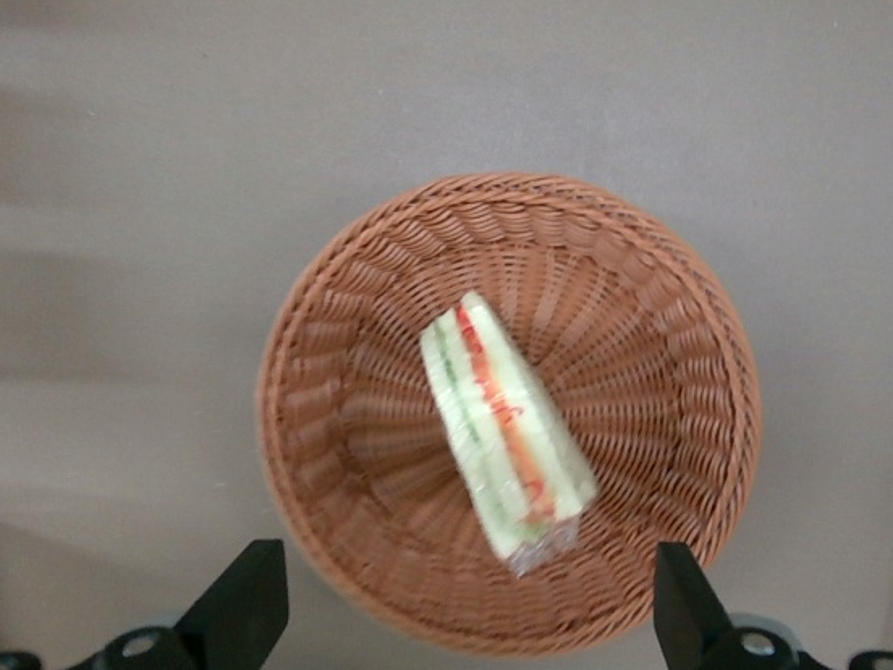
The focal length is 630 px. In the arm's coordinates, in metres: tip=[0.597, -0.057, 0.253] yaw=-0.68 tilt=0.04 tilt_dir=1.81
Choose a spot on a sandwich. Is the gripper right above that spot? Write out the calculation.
Sandwich: pixel (502, 431)
Going straight down, the gripper lands at: (507, 407)
Gap right in the image ~ -0.003 m
Gap up in the image ~ -0.010 m
Image right, in the arm's axes = (cos(yaw), sin(yaw)) = (cos(-0.68), sin(-0.68)) = (0.778, -0.629)
Image up, in the arm's axes = (-sin(yaw), cos(yaw)) = (0.629, 0.778)
Move = gap right * image right + gap up * image up = -0.003 * (0.778, -0.629) + (-0.010) * (0.629, 0.778) = (-0.009, -0.006) m
Goal = tip + move = (0.597, -0.057) + (-0.009, -0.006) = (0.588, -0.063) m
Length of the move = sqrt((-0.009)**2 + (-0.006)**2) = 0.011 m
Lined up (within 0.02 m)? 0.011 < 0.02, so yes
